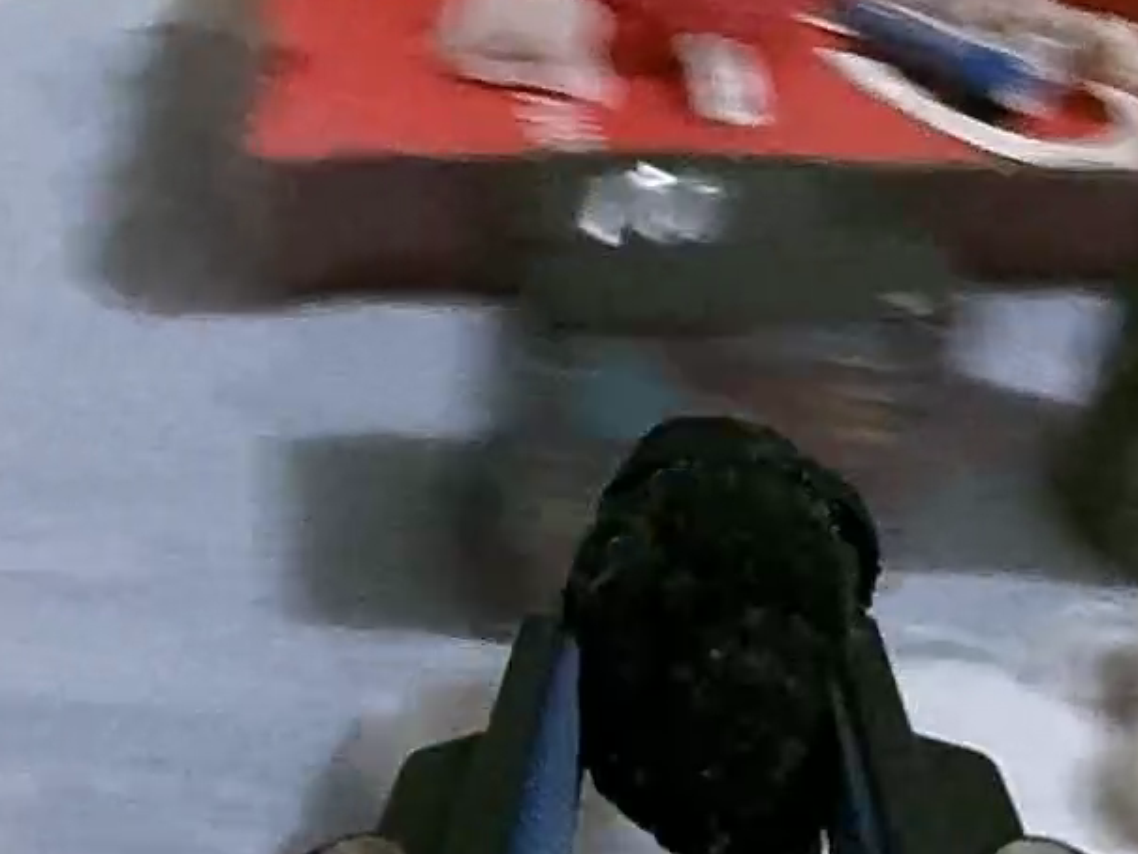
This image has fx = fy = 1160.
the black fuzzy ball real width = 1.1in
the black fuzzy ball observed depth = 4.4in
